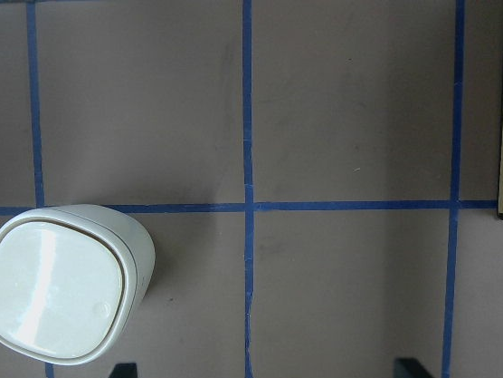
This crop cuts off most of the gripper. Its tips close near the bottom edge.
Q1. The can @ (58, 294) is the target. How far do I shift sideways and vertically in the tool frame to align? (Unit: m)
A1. 0.162 left, 0.026 down

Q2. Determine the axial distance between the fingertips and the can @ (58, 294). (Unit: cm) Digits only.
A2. 19.9

